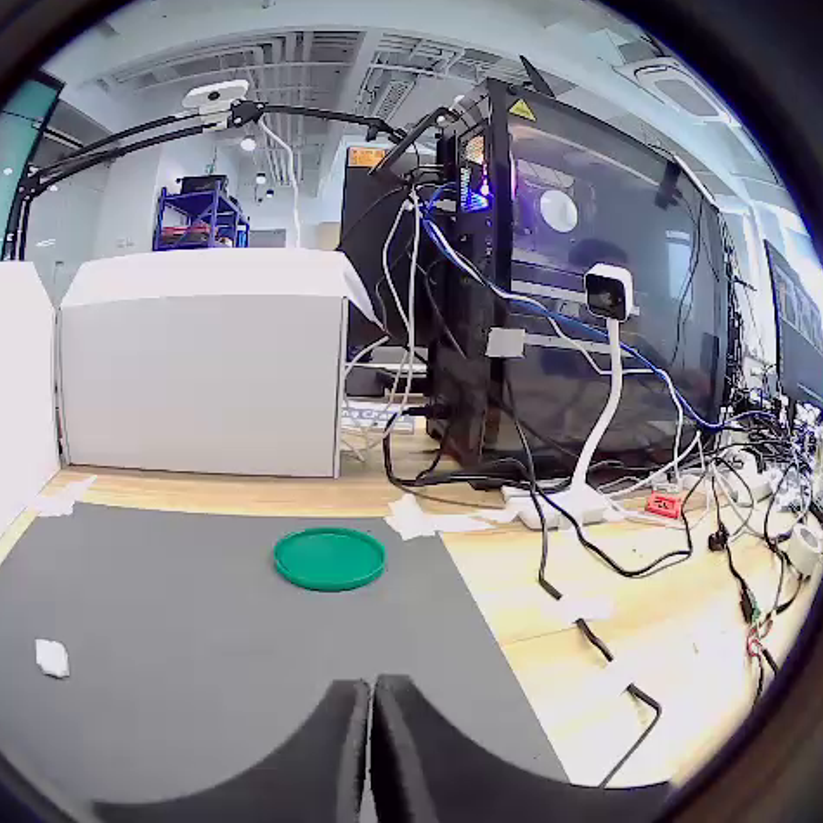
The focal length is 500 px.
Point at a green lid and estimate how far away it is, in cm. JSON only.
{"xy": [330, 557], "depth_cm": 37.2}
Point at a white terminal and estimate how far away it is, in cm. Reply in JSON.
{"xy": [52, 657], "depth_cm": 18.3}
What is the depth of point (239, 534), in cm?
40.1
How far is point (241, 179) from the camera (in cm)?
446.2
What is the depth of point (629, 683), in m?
0.204
